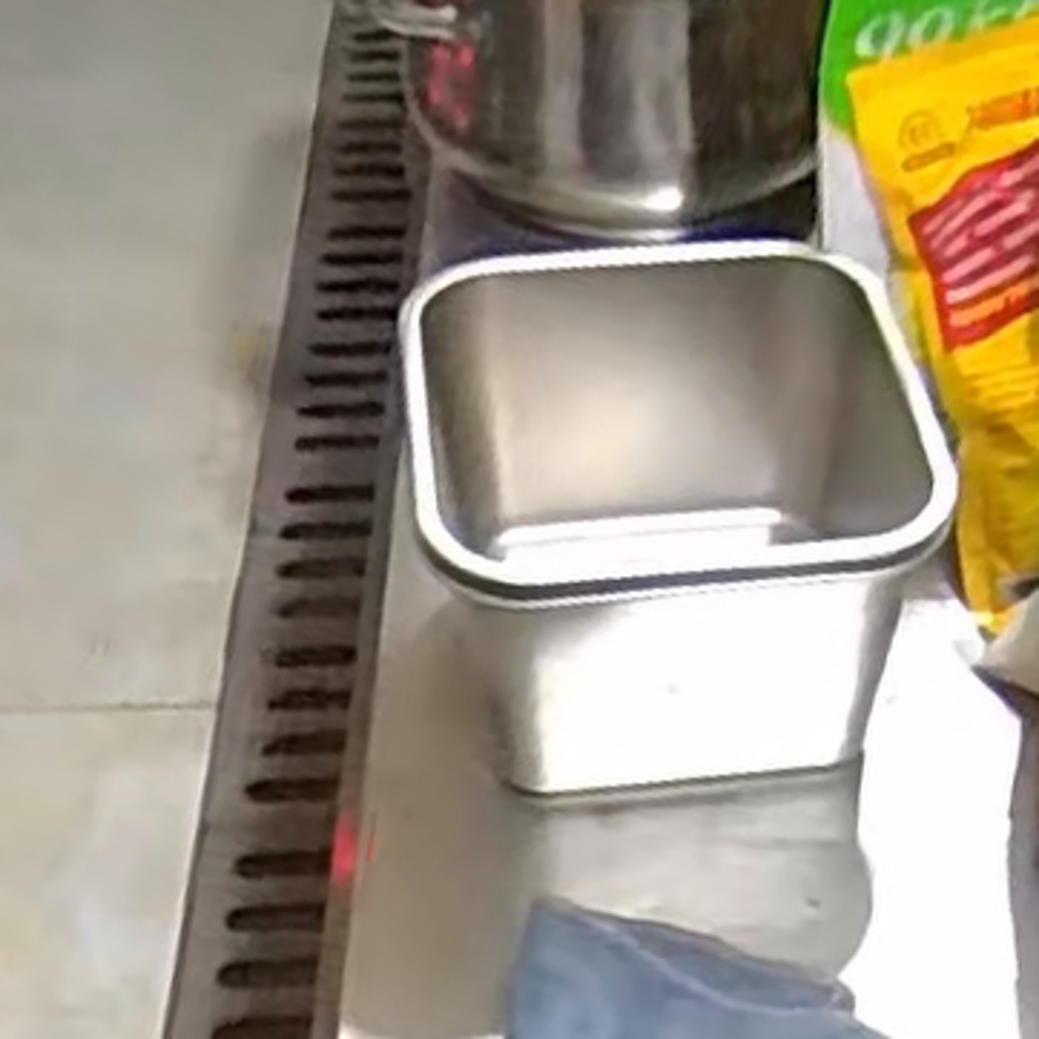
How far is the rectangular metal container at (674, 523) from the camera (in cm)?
70.4
